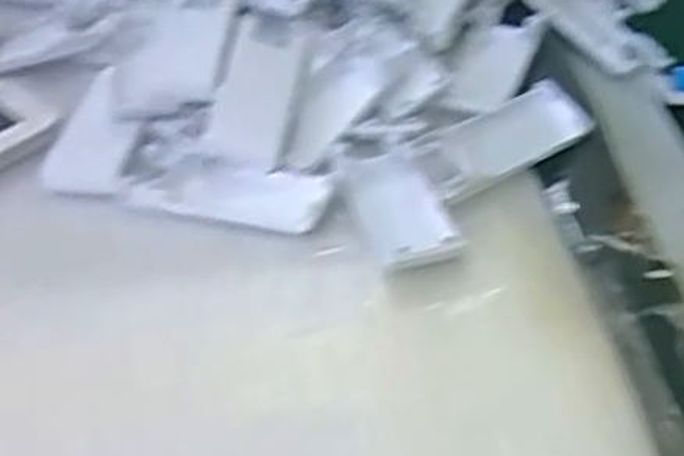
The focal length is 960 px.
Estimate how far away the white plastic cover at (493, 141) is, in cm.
50.4
